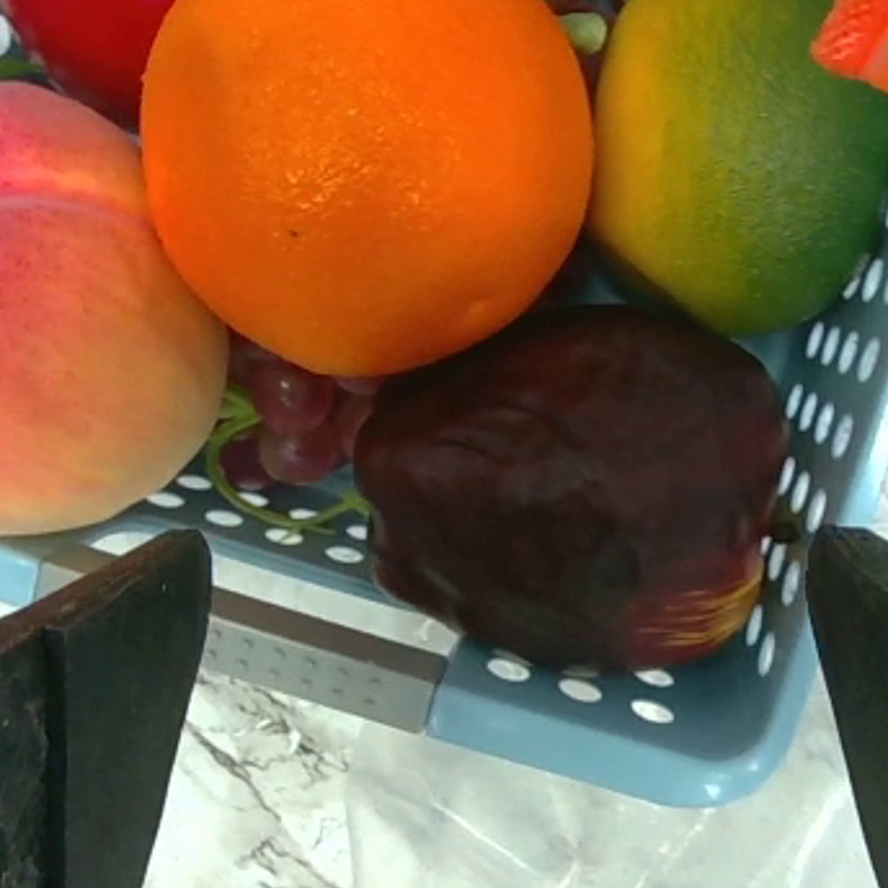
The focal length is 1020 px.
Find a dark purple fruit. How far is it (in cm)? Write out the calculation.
Location: (569, 481)
Opposite edges: (357, 443), (771, 518)
Apparent span = √((771 - 357)² + (518 - 443)²) = 421 px
True span ≈ 7.9 cm
Depth = focal length × true span / apparent span = 1020 × 7.9 / 421 = 19.1 cm
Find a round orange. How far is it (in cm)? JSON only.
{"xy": [370, 151], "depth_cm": 15.0}
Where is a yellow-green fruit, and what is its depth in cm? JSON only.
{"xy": [742, 158], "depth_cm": 17.8}
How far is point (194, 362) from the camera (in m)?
0.182
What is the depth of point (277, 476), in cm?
23.5
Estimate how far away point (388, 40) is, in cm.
14.9
